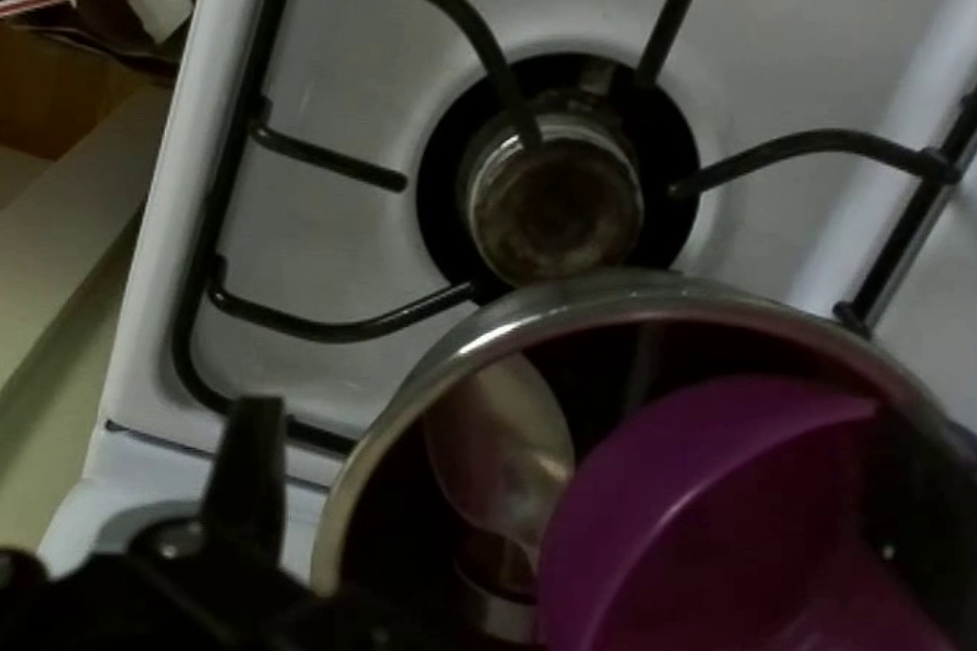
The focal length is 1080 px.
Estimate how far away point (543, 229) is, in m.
0.373
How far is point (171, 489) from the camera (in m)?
0.401
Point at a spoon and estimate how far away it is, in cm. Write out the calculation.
Position in the image: (498, 438)
Opposite edges: (451, 504), (567, 427)
Span in pixels = sqrt((567 - 451)**2 + (504 - 427)**2) = 139 px
Actual span ~ 4.0 cm
Depth = focal length * actual span / span in pixels = 1080 * 4.0 / 139 = 31.1 cm
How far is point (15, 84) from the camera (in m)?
1.312
